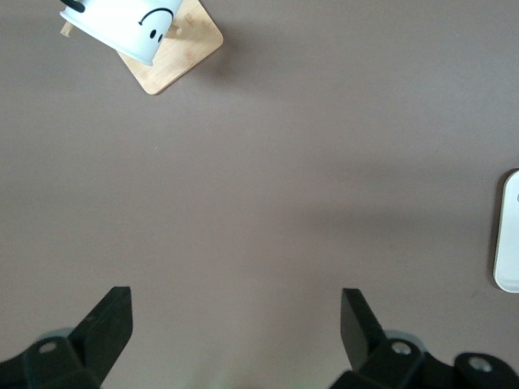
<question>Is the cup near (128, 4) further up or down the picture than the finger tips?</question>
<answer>up</answer>
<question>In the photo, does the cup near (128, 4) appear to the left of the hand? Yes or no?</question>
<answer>yes</answer>
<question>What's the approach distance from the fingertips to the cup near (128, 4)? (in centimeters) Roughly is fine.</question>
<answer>16</answer>
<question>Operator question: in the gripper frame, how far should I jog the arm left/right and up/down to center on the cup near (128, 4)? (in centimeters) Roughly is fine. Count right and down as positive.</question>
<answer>-10, -19</answer>
